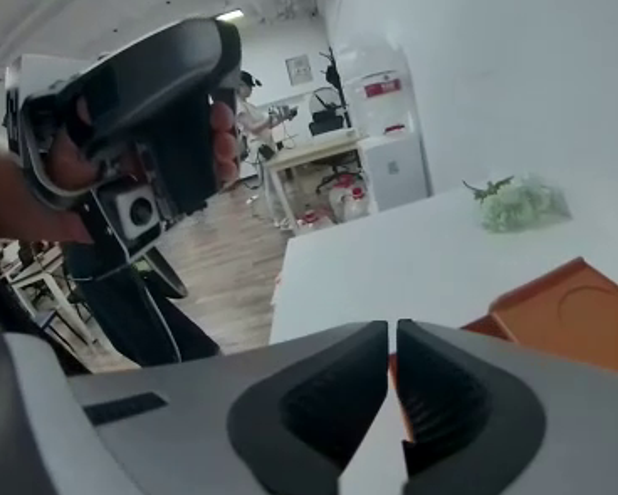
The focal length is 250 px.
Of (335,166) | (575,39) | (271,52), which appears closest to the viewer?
(575,39)

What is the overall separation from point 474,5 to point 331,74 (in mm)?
2769

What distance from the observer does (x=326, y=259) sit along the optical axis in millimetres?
563

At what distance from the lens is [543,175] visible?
374 mm

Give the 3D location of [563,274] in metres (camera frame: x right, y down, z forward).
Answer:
(0.275, 0.046, 0.195)

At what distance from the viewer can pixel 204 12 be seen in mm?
3371

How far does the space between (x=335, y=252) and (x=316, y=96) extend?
4.879 m

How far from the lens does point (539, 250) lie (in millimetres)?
319

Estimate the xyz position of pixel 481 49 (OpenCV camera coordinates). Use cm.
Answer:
(40.2, -49.1, 40.6)

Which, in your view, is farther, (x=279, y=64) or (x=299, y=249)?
(x=279, y=64)

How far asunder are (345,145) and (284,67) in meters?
3.892

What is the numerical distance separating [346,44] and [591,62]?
106.5cm

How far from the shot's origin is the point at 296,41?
13.982ft

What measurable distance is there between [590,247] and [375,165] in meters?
0.991

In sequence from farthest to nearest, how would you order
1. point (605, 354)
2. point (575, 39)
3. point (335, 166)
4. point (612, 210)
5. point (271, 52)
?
point (271, 52)
point (335, 166)
point (612, 210)
point (575, 39)
point (605, 354)

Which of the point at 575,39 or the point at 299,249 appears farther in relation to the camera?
the point at 299,249

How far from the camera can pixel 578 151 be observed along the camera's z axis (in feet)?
0.847

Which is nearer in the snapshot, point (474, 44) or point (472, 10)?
point (472, 10)

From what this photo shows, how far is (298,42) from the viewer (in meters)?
4.284

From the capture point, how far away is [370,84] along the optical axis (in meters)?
0.974

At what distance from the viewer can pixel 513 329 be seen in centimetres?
19.9

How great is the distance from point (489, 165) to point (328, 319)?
621 mm

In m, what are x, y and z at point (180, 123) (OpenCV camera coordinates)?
(-0.076, -0.066, 0.134)
